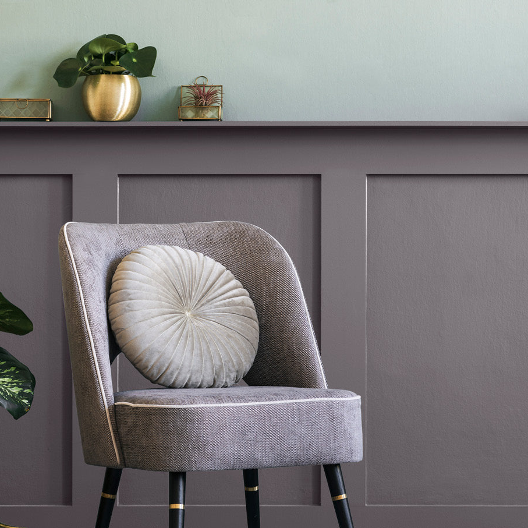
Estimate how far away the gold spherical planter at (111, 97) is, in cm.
487.3
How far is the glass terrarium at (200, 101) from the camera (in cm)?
490.8
